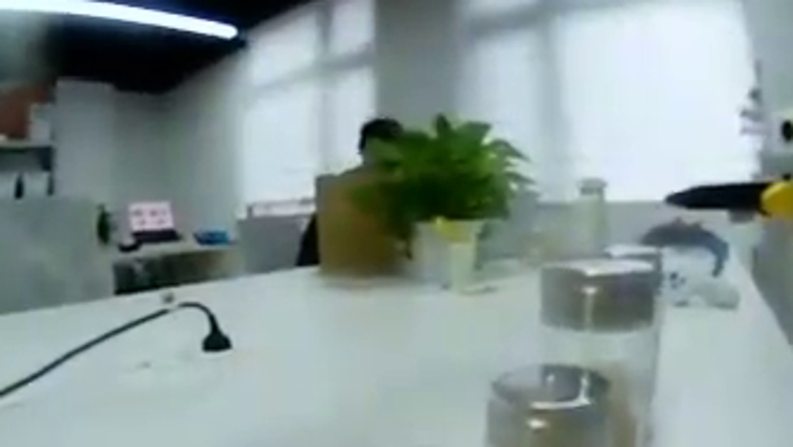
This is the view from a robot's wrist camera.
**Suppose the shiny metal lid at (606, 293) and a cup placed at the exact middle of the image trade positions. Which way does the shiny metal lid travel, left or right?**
left

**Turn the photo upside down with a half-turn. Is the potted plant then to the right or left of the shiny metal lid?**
right

